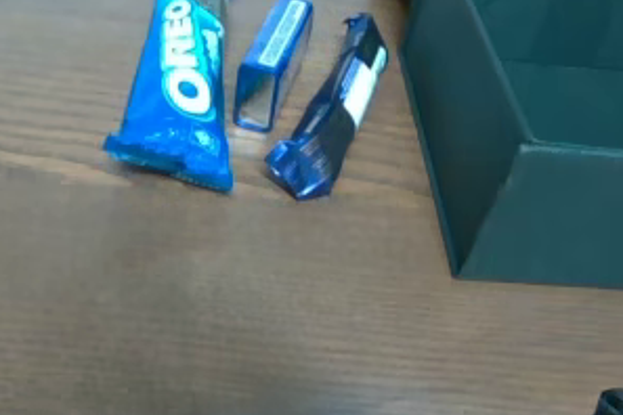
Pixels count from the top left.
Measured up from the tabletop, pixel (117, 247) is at 0.000 metres.
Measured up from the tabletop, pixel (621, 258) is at 0.025 metres.
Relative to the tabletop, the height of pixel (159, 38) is 0.040 metres.
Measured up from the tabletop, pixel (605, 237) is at 0.037 metres.
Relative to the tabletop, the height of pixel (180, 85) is 0.037 metres.
